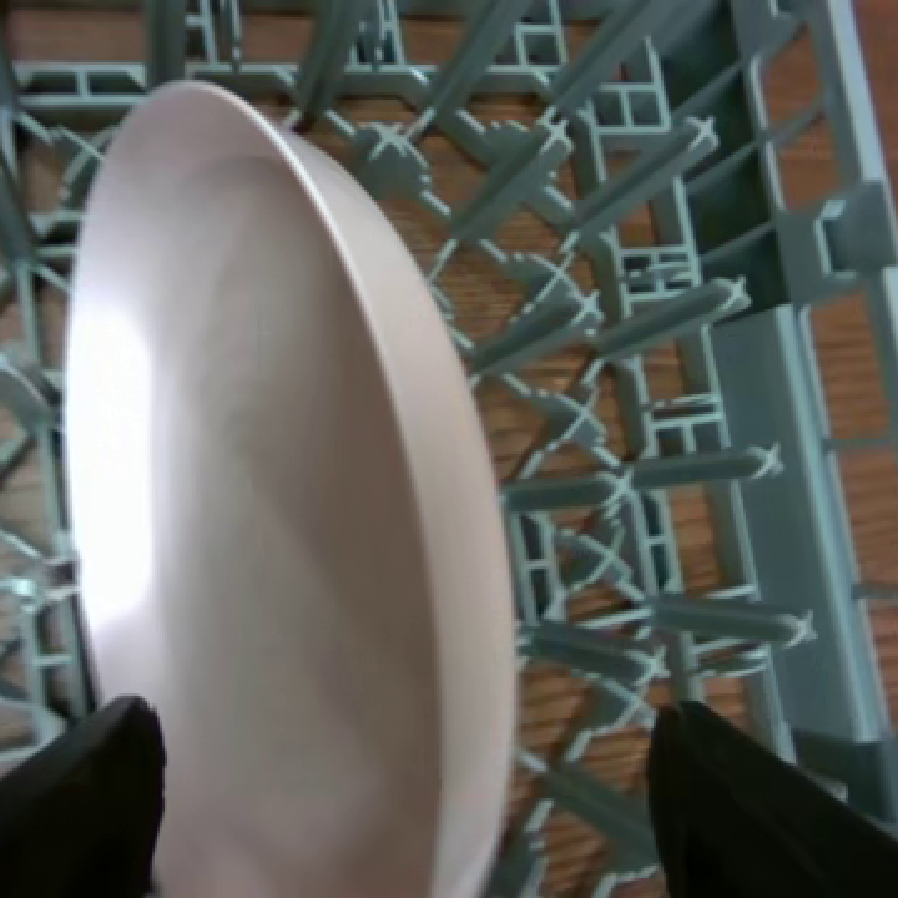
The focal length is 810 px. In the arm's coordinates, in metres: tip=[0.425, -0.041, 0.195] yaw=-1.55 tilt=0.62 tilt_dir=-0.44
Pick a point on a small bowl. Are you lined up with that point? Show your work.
Small bowl: pixel (293, 540)
Going straight down, the gripper lands at: (285, 649)
Offset right in the picture ≈ 0.000 m
Offset up in the picture ≈ 0.024 m
Picture right, in the arm's axes = (cos(yaw), sin(yaw)) = (cos(-1.55), sin(-1.55)) = (0.021, -1.000)
Picture up, in the arm's axes = (-sin(yaw), cos(yaw)) = (1.000, 0.021)
Move = offset right * picture right + offset up * picture up = 0.000 * (0.021, -1.000) + 0.024 * (1.000, 0.021) = (0.024, 0.001) m
Goal = tip + move = (0.425, -0.041) + (0.024, 0.001) = (0.449, -0.040) m
Distance to move = sqrt(0.024^2 + 0.001^2) = 0.024 m
Lined up (within 0.02 m)? 0.024 >= 0.02, so no
